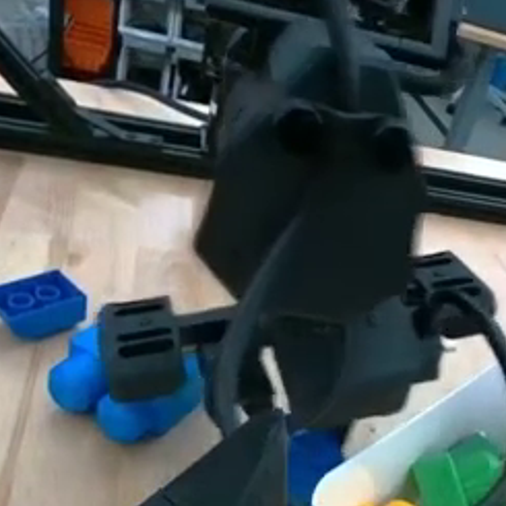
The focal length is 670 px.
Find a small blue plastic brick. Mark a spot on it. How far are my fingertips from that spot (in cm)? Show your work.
Where the fingertips would meet: pixel (410, 438), depth ≈ 10.9 cm
Small blue plastic brick: pixel (40, 302), depth ≈ 37.8 cm
Ahead = object depth − fingertip depth = 37.8 − 10.9 = 26.9 cm
Right of the fingertips ≈ -18.3 cm
Down from the fingertips ≈ -3.1 cm
Straight-line distance = √(ahead² + right² + down²) = √(26.9² + (-18.3)² + (-3.1)²) = 32.7 cm
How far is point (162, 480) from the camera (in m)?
0.331
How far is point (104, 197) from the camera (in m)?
0.532
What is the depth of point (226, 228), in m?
0.180
